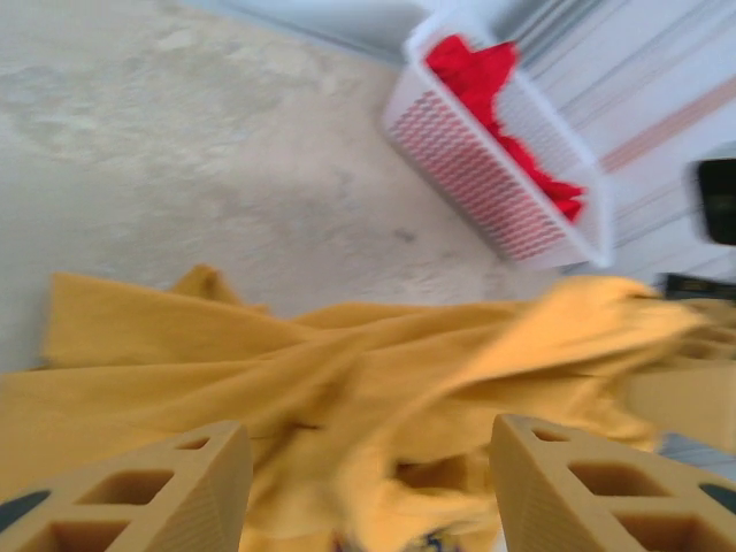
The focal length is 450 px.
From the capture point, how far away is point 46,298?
0.255 meters

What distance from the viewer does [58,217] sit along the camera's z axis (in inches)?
10.96

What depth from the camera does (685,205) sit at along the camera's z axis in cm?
62.4

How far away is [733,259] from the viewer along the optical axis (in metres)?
0.594

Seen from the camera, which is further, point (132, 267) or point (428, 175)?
point (428, 175)

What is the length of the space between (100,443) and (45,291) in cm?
10.6

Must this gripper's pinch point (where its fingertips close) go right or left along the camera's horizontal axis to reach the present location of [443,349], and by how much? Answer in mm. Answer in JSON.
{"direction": "right", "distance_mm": 27}

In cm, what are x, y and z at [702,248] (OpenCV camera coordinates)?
(47.1, -3.4, 61.7)

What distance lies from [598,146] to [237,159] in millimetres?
576

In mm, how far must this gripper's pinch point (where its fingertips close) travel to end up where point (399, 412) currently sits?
51

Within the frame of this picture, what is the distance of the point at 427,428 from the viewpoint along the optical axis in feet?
0.510

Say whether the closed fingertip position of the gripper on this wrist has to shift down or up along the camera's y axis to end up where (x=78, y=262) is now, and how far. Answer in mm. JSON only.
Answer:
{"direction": "up", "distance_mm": 41}

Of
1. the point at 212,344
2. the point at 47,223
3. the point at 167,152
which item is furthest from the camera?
the point at 167,152

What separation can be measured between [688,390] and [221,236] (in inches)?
11.91

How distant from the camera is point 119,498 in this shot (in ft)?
0.236

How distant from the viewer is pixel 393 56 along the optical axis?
0.708 m

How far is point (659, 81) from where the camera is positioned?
24.87 inches

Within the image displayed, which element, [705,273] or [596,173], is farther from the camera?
[596,173]

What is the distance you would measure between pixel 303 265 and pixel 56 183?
18.3cm

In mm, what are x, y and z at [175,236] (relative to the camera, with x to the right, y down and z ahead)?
(-136, -27, 322)

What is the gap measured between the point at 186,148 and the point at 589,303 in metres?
0.323

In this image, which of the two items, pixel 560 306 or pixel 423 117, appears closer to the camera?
pixel 560 306

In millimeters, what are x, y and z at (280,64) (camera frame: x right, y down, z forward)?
(-91, -227, 487)

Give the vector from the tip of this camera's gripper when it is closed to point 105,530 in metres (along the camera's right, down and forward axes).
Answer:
(-0.036, 0.000, -0.034)

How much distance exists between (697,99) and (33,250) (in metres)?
0.767

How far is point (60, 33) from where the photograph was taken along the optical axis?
0.337 meters

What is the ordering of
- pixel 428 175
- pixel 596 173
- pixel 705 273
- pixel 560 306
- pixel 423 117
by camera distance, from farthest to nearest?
pixel 596 173, pixel 705 273, pixel 428 175, pixel 423 117, pixel 560 306
